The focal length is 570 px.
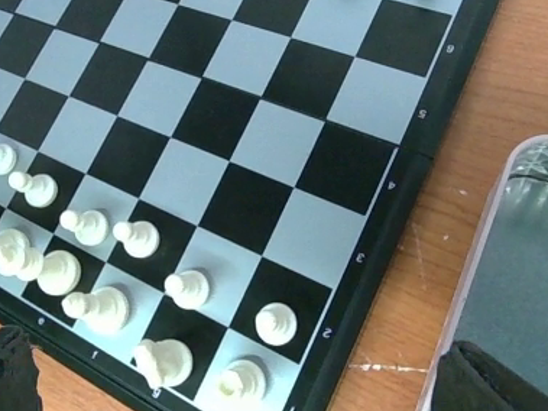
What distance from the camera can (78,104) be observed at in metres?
0.273

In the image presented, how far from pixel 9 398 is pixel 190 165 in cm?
17.6

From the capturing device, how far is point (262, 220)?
0.238 metres

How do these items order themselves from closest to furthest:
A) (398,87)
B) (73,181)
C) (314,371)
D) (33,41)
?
(314,371), (398,87), (73,181), (33,41)

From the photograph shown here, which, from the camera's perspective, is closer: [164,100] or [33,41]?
[164,100]

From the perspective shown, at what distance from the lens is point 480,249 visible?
7.36 inches

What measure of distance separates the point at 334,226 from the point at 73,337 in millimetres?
122

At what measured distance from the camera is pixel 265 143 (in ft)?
0.810

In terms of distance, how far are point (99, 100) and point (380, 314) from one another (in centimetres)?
16.4

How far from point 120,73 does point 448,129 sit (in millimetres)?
156

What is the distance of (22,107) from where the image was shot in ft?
0.919

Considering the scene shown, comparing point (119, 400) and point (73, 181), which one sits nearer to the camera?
point (119, 400)

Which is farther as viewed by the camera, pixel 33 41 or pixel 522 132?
pixel 33 41

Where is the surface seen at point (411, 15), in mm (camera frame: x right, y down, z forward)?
(60, -84, 248)

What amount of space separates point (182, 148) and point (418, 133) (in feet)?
0.336

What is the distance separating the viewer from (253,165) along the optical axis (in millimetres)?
246

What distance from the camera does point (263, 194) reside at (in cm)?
24.1

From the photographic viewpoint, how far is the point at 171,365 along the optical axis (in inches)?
8.54

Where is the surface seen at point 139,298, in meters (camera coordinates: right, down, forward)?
(-0.057, 0.040, 0.241)

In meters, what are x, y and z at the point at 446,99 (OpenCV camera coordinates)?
(0.071, -0.044, 0.236)

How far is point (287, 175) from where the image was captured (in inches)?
9.50

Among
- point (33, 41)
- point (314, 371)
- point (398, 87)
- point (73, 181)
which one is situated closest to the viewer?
point (314, 371)

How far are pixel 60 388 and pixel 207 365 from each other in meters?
0.078
